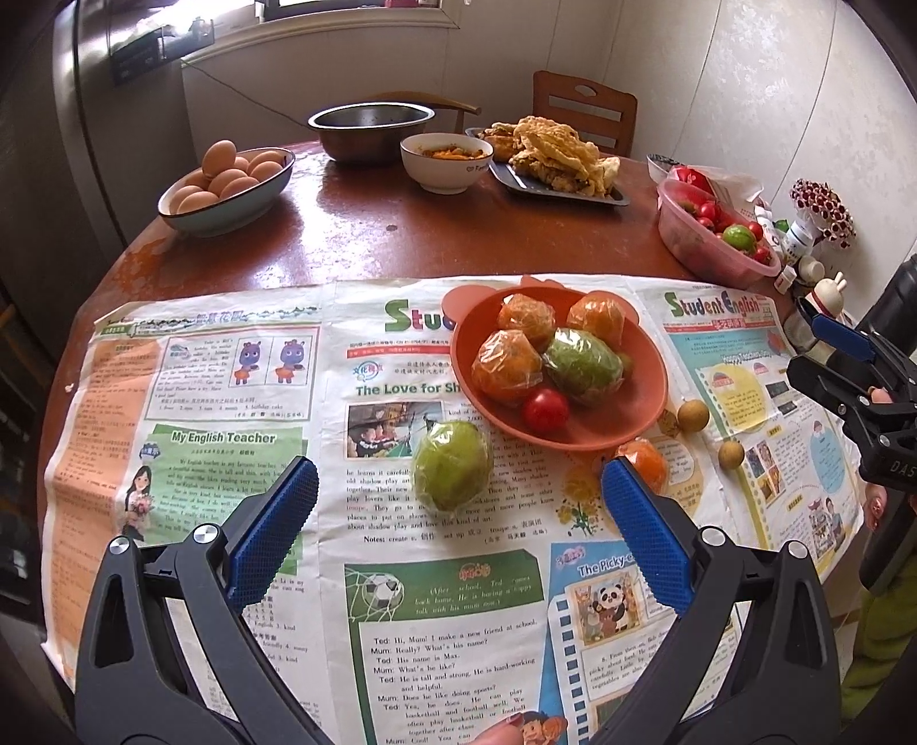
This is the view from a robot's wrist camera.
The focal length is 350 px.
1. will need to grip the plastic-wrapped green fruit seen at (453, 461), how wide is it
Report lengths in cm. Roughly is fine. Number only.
4
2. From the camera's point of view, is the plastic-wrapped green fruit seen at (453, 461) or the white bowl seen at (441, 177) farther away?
white bowl
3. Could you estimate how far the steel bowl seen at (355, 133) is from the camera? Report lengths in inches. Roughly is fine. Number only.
15
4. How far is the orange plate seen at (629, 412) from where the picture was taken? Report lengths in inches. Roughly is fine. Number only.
9
